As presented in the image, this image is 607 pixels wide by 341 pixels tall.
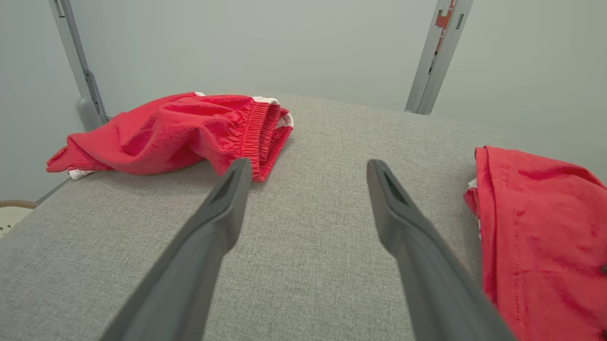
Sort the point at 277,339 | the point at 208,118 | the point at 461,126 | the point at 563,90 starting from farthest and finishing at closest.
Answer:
1. the point at 563,90
2. the point at 461,126
3. the point at 208,118
4. the point at 277,339

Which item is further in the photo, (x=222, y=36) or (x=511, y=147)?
(x=222, y=36)

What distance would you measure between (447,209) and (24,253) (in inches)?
14.15

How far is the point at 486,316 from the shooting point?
0.056 meters

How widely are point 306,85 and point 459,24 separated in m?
0.394

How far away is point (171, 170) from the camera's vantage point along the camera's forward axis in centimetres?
26.8

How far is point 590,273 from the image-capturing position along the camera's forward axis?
19.0 cm

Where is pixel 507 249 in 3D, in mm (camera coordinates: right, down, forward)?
(141, 54, 193)

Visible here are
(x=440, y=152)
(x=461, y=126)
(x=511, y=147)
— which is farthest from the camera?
(x=461, y=126)

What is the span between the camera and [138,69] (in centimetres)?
79.7

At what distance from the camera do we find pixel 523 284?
7.23 inches

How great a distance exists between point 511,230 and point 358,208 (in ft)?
0.376

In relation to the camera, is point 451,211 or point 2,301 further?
point 451,211

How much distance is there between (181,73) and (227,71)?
141 millimetres

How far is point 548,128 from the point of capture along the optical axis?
0.734m

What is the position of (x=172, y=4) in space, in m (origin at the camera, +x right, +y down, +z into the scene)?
(-0.335, -0.426, 0.678)

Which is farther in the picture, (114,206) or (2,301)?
(114,206)

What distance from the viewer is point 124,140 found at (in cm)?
25.9

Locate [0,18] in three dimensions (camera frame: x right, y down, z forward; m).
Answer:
(-0.528, -0.264, 0.433)

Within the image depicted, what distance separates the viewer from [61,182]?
0.624m

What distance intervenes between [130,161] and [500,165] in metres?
0.322

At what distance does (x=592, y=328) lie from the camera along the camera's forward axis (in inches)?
6.71

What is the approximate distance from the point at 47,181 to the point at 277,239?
647mm
